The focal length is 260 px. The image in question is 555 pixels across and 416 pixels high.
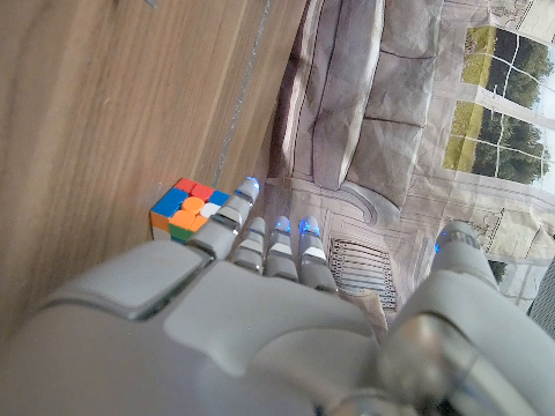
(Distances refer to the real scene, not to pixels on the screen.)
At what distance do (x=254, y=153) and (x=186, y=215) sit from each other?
0.352 m

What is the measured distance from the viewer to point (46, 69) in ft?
0.428

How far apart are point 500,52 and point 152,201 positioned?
0.798m

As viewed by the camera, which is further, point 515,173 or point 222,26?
point 515,173

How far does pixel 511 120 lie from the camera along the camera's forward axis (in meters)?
0.566

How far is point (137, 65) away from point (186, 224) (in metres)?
0.119

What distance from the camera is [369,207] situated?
2.147 feet

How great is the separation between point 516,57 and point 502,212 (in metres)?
0.355

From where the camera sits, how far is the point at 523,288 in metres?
0.590

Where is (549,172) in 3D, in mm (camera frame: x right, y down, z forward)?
(678, -82, 557)

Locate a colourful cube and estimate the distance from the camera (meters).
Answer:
(187,208), 0.259 meters

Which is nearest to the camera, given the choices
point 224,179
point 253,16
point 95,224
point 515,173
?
point 95,224

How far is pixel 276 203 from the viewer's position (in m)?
0.619

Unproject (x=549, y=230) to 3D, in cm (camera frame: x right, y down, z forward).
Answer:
(71.6, 5.4, 58.4)

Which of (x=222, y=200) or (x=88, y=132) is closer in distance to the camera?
(x=88, y=132)

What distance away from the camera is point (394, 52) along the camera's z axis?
655 millimetres

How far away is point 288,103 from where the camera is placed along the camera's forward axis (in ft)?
2.097

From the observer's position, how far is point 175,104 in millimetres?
235
